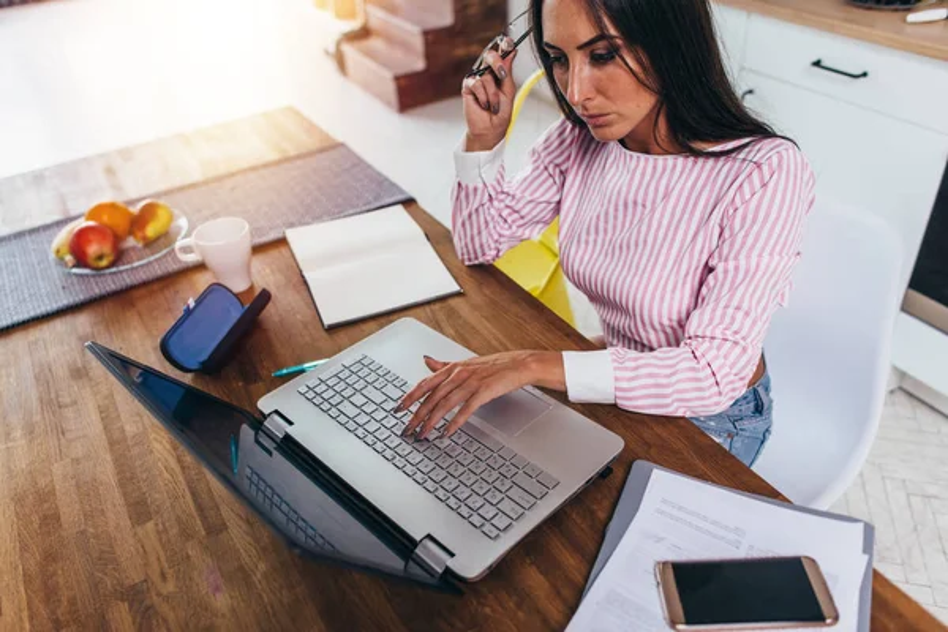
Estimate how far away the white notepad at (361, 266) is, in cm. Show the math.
Edge pixels: (285, 233), (460, 291)
Physical span ≈ 31.6 cm
Apparent span = √((460 - 285)² + (291 - 233)²) = 184 px
Focal length ≈ 730 px
Distance = focal length · physical span / apparent span = 730 · 31.6 / 184 = 125.4 cm
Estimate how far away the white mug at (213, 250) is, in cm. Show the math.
Edge pixels: (174, 250), (252, 250)
Physical span ≈ 12.8 cm
Apparent span = 252 - 174 = 78 px
Distance = focal length · physical span / apparent span = 730 · 12.8 / 78 = 119.8 cm
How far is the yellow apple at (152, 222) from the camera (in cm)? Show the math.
Edge pixels: (149, 199), (149, 244)
Physical span ≈ 8.3 cm
Apparent span = 244 - 199 = 45 px
Distance = focal length · physical span / apparent span = 730 · 8.3 / 45 = 134.6 cm
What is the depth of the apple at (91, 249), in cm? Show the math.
Edge pixels: (69, 246), (118, 246)
Physical span ≈ 8.6 cm
Apparent span = 118 - 69 = 49 px
Distance = focal length · physical span / apparent span = 730 · 8.6 / 49 = 128.1 cm
